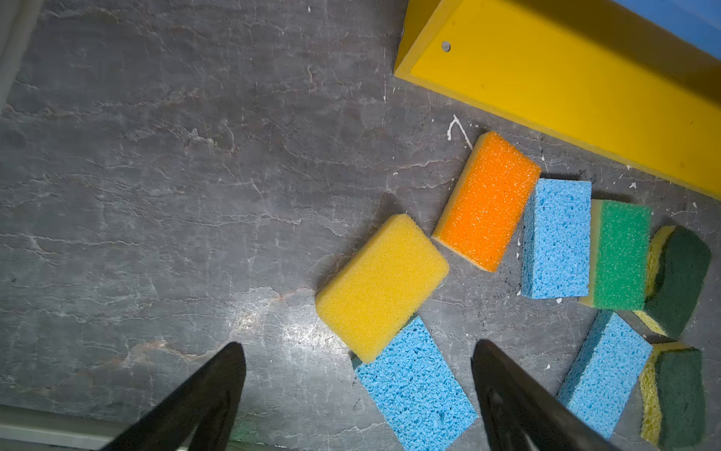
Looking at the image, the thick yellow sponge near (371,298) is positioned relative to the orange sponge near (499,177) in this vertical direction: down.
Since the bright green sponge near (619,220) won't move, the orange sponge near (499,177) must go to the right in the image to meet it.
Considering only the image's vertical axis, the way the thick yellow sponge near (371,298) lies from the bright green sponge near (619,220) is down.
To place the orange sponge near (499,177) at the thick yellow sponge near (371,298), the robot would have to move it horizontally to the left in the image.
